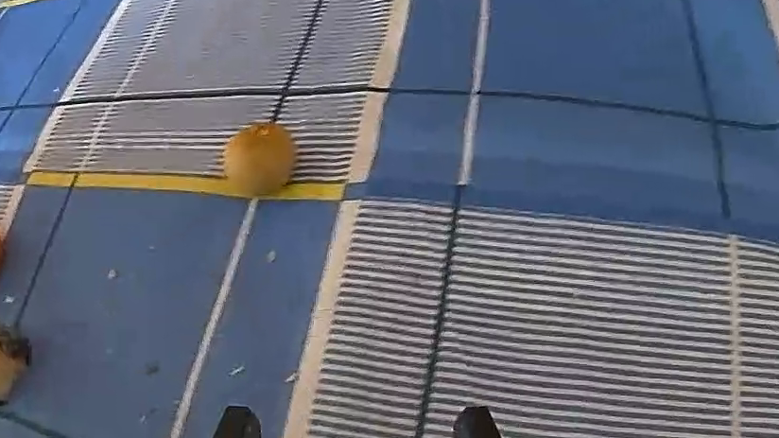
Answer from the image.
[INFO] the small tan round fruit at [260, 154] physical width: 0.026 metres
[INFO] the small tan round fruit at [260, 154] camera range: 0.201 metres
